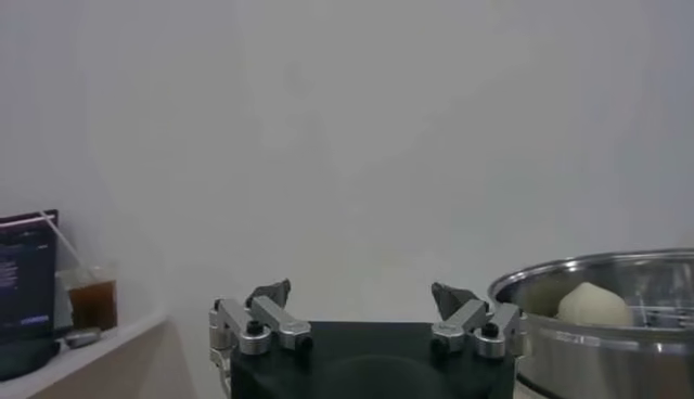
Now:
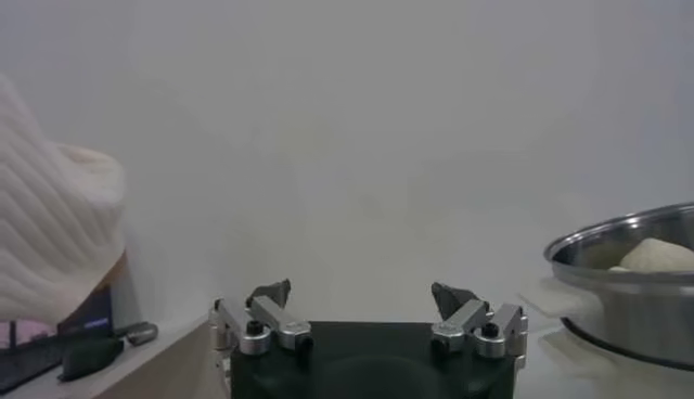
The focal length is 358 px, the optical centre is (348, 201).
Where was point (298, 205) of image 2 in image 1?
[263, 216]
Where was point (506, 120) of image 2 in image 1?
[472, 155]
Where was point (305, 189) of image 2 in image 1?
[271, 200]
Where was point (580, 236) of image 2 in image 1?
[523, 276]
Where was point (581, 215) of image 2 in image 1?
[533, 251]
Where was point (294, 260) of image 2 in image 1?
[253, 271]
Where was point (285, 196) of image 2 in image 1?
[250, 206]
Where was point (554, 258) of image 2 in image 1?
[497, 296]
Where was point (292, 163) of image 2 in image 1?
[260, 173]
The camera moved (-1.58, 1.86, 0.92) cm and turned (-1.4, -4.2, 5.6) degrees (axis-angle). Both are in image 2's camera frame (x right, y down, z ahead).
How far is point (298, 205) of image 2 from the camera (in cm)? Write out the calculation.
Match in image 1: (263, 216)
Lens distortion: small
With the camera's turn undone = (263, 216) rotated by (1.4, 4.2, -5.6) degrees = (292, 214)
Disparity in y = 214 - 205 = 9 px, too small to triangulate
Depth: about 73.9 cm
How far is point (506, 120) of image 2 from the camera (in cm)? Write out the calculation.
Match in image 1: (472, 155)
Lens distortion: small
With the camera's turn undone = (472, 155) rotated by (1.4, 4.2, -5.6) degrees = (497, 131)
Disparity in y = 131 - 120 = 11 px
Pixels from centre = 131 - 201 = -70 px
Depth = (focal length * move down - pixels from centre * move ahead) / disparity = (358 * 1.86 - (-70) * 0.92) / 11 = (665.88 - (-64.4)) / 11 = 730.28 / 11 = 66.4 cm
